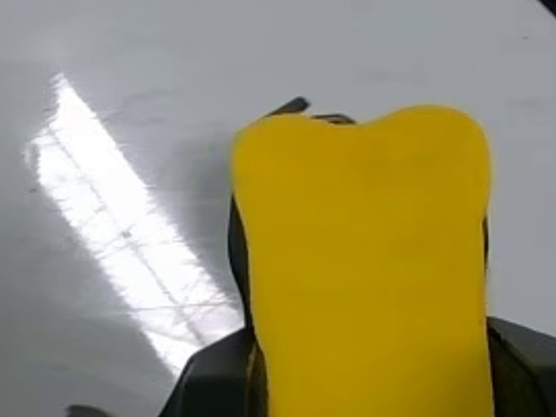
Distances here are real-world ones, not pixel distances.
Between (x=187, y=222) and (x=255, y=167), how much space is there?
0.021 meters

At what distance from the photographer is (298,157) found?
3.67 inches

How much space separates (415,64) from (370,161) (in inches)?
1.32

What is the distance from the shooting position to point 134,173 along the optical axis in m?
0.112

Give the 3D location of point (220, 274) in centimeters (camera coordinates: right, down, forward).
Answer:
(-0.8, 0.9, 10.8)

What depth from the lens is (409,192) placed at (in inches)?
3.62

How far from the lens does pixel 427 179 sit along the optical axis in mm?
93

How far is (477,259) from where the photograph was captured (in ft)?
0.290

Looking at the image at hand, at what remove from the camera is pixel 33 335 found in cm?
10.3

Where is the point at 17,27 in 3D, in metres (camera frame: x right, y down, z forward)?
(-0.037, -0.026, 0.120)

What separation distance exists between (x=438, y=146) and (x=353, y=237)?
0.015 metres

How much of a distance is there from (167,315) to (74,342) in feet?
0.040

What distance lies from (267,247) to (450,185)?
22mm

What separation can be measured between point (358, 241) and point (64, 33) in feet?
0.189

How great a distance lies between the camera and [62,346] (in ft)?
0.336

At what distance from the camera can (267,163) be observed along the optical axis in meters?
0.093

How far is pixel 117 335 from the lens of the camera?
0.104m

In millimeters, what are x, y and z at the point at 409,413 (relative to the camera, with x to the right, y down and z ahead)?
(13, 21, 80)
